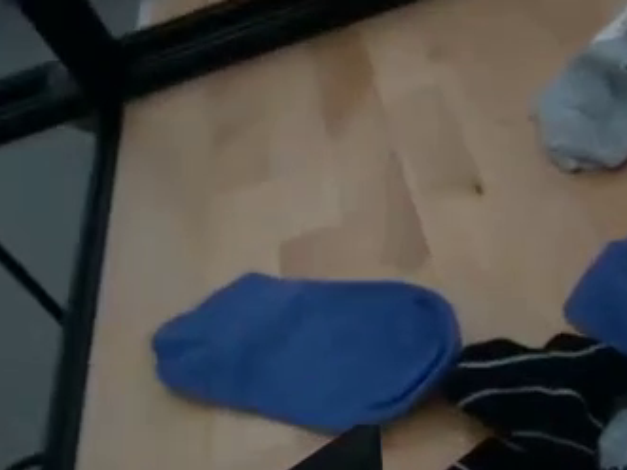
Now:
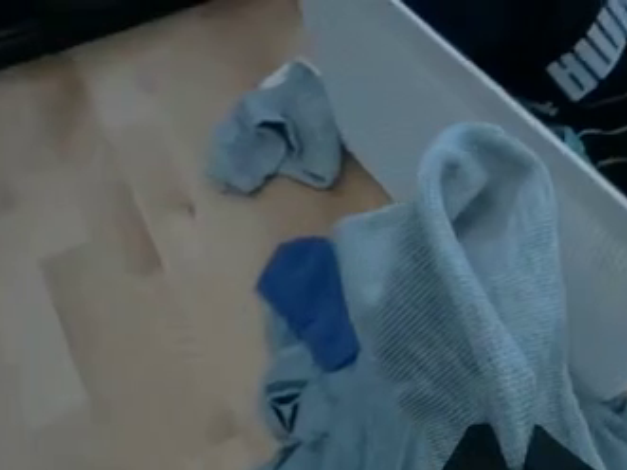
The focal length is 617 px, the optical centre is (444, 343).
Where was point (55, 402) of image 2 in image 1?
[259, 428]
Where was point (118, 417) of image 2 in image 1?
out of view
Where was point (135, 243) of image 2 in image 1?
[400, 226]
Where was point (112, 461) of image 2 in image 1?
out of view
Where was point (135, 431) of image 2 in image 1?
out of view
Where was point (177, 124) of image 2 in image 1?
[472, 90]
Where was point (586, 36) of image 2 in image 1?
out of view
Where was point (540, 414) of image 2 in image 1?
moved
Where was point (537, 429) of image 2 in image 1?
on the gripper
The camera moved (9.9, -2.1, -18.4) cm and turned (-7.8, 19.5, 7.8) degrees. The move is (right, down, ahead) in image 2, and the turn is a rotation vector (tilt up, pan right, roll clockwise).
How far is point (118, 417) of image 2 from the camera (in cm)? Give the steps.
Same point in image 1: out of view, so can't triangulate
Depth ≈ 44.2 cm
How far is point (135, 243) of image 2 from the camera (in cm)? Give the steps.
Same point in image 1: (400, 226)
Lens distortion: small
With the camera's turn undone = (400, 226) rotated by (7.8, -19.5, -7.8) degrees = (144, 144)
Parallax in y = 144 - 243 = -99 px
Pixels from centre = 144 - 343 = -199 px
Depth = (focal length × move down - pixels from centre × move ahead) / parallax = (617 × (-2.1) - (-199) × (-18.4)) / (-99) = (-1295.7 - 3661.6) / (-99) = -4957.3 / (-99) = 50.1 cm
